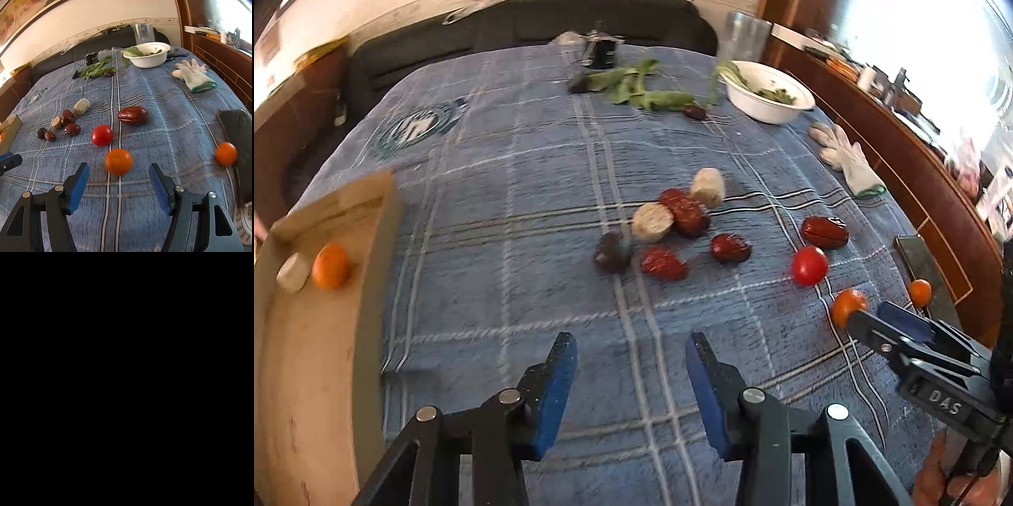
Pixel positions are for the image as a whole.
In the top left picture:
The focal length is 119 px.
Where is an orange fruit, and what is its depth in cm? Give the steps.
Pixel: (118, 161)
Endpoints: (106, 169), (131, 155)
Size in pixels = √((131 − 106)² + (169 − 155)²) = 29 px
Actual size ≈ 3.4 cm
Depth = focal length × actual size ÷ size in pixels = 119 × 3.4 ÷ 29 = 14.0 cm
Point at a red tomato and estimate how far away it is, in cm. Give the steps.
Pixel: (102, 135)
Endpoints: (91, 135), (113, 135)
Size in pixels = 113 − 91 = 22 px
Actual size ≈ 3.1 cm
Depth = focal length × actual size ÷ size in pixels = 119 × 3.1 ÷ 22 = 16.8 cm
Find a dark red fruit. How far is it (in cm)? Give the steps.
Pixel: (132, 114)
Endpoints: (117, 115), (148, 115)
Size in pixels = 148 − 117 = 31 px
Actual size ≈ 4.8 cm
Depth = focal length × actual size ÷ size in pixels = 119 × 4.8 ÷ 31 = 18.4 cm
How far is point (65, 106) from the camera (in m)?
0.279
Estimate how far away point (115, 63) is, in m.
0.397
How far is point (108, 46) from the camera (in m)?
1.026
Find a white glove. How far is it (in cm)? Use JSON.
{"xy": [194, 76], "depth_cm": 20.7}
